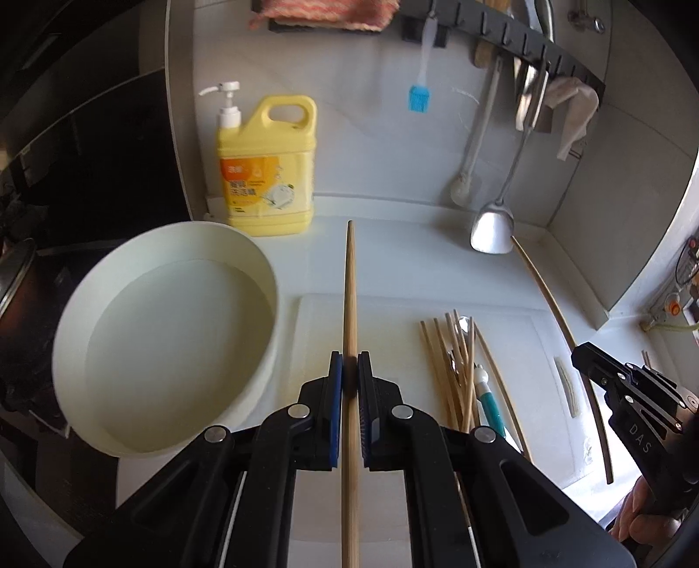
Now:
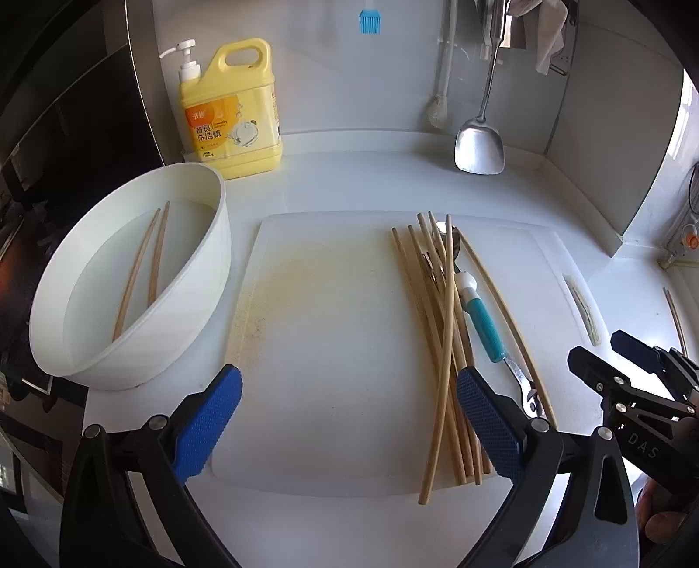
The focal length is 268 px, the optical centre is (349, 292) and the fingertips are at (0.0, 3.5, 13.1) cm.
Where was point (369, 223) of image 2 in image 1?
[401, 315]
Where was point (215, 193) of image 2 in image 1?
[260, 270]
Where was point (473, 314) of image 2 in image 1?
[485, 405]
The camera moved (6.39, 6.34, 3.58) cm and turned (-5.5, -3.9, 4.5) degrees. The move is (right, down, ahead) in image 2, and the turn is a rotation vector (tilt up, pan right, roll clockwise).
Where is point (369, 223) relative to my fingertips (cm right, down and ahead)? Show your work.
Same point in image 1: (401, 315)
Lens distortion: small
With the camera's turn undone = (401, 315) rotated by (5.5, 3.9, -4.5) degrees = (421, 284)
Shift in y = 284 − 223 = 61 px
Pixels from centre = 284 − 292 = -8 px
Depth = (focal length × move down − pixels from centre × move ahead) / shift = (268 × 6.34 − (-8) × 3.58) / 61 = (1699.12 − (-28.64)) / 61 = 1727.76 / 61 = 28.3 cm
Right of the camera ≈ 2.2 cm
Down from the camera ≈ -7.5 cm
Offset = (right, down, depth) − fingertips = (2.2, -7.5, 28.3) − (0.0, 3.5, 13.1) = (2.2, -11.0, 15.2) cm
Between the fingers? no
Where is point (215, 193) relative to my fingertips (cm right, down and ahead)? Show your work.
Same point in image 1: (260, 270)
Lens distortion: too large to triangulate
Depth ≈ 26.1 cm
Right of the camera ≈ -15.1 cm
Down from the camera ≈ -11.2 cm
Offset = (right, down, depth) − fingertips = (-15.1, -11.2, 26.1) − (0.0, 3.5, 13.1) = (-15.1, -14.7, 13.0) cm
Between the fingers? no
